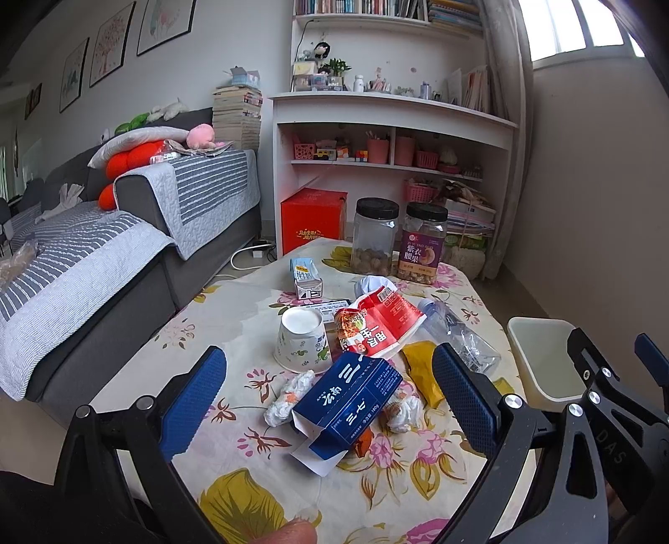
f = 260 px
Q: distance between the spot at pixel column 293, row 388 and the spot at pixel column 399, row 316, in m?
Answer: 0.18
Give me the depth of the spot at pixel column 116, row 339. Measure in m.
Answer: 0.46
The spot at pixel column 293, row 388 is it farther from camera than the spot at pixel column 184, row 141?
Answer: No.
